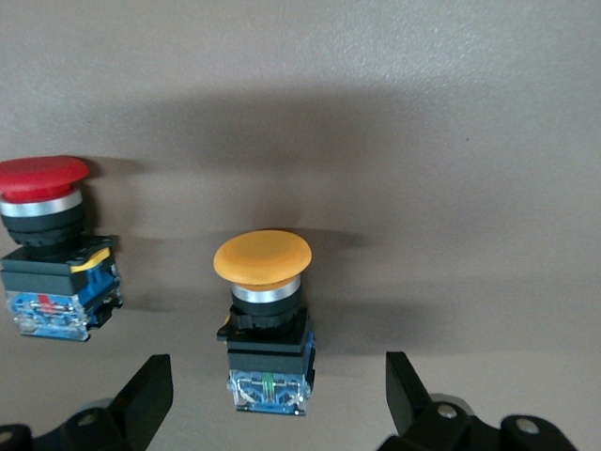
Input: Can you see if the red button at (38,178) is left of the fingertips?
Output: yep
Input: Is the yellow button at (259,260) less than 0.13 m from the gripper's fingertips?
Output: yep
